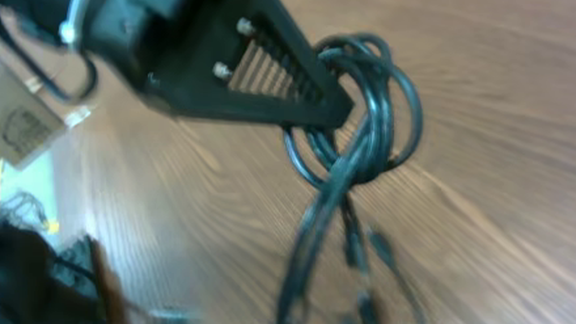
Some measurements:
The depth of pixel 293,214 is 0.467 meters.
Of the pair pixel 162,46 and pixel 547,293, the one farther out is pixel 547,293.
Of pixel 28,306 and pixel 73,36, nearest the camera position is pixel 73,36.
A string stretched from pixel 390,206 to pixel 508,201 would measure 0.103 meters.
The distance from the camera to pixel 390,206 is 0.423 meters.
The camera sees pixel 508,201 at a depth of 0.378 meters.
The distance of pixel 28,306 from pixel 162,46 is about 0.333 meters.
